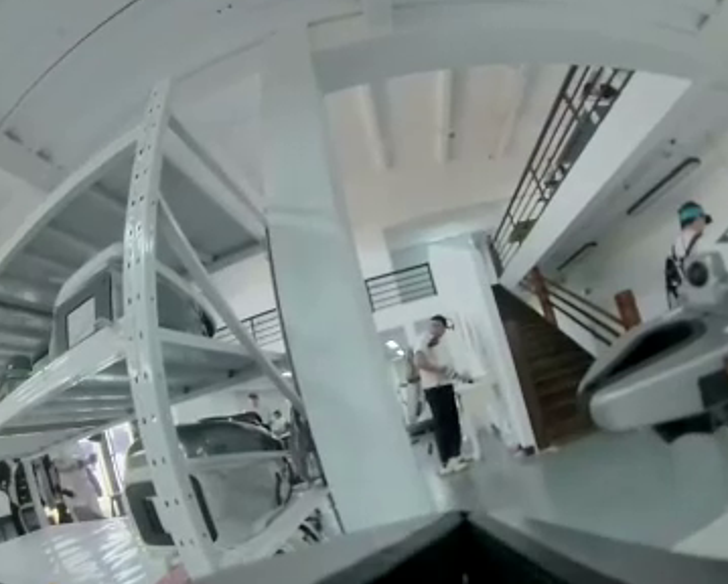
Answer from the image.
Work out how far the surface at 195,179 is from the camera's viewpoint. 0.79 metres
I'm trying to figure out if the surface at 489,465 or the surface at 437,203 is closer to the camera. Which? the surface at 489,465
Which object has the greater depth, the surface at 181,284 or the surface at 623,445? the surface at 623,445
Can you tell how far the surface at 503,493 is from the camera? 1.88 metres
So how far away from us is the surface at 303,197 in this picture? 0.99 metres
